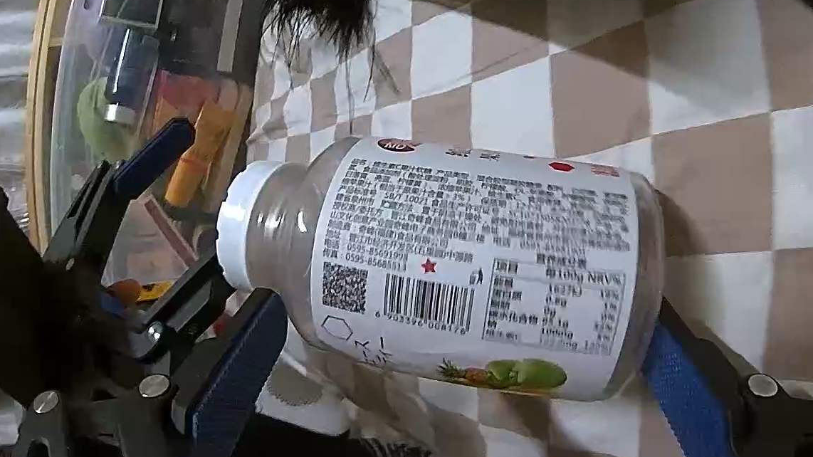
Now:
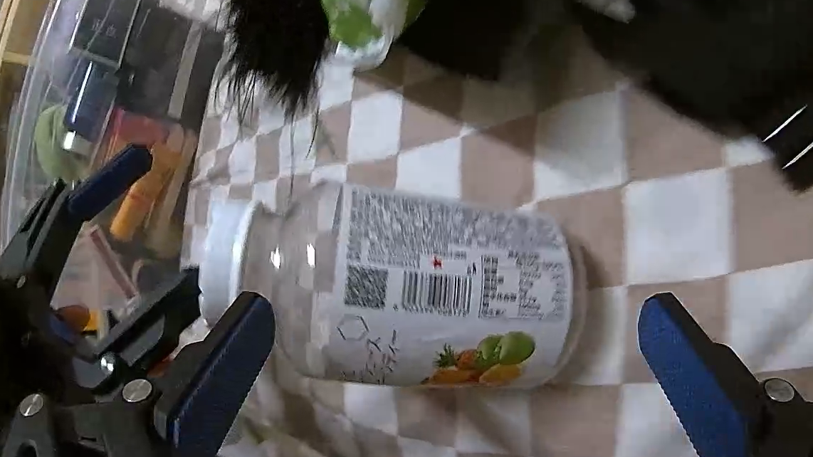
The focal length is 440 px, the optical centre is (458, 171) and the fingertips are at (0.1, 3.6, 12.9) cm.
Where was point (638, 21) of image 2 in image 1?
out of view
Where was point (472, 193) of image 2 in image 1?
[565, 128]
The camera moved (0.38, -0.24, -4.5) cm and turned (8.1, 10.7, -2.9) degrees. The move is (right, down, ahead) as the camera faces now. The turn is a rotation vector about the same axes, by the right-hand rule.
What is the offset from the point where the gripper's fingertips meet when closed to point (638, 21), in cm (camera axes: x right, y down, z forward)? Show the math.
In image 1: out of view, so can't triangulate
Depth ≈ 15.3 cm
Right of the camera ≈ 7.0 cm
Down from the camera ≈ -5.8 cm
Offset = (right, down, depth) - fingertips = (7.0, -5.8, 15.3) - (0.1, 3.6, 12.9) = (6.9, -9.4, 2.4) cm
Between the fingers? no
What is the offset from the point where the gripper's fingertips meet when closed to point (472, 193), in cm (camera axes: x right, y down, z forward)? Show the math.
In image 1: (565, 128)
Lens distortion: too large to triangulate
Depth ≈ 19.9 cm
Right of the camera = (x - centre x) · depth / focal length = (472 - 458) · 19.9 / 440 = 0.6 cm
Down from the camera = (y - centre y) · depth / focal length = (193 - 171) · 19.9 / 440 = 1.0 cm
Offset = (right, down, depth) - fingertips = (0.6, 1.0, 19.9) - (0.1, 3.6, 12.9) = (0.5, -2.6, 7.0) cm
Between the fingers? no
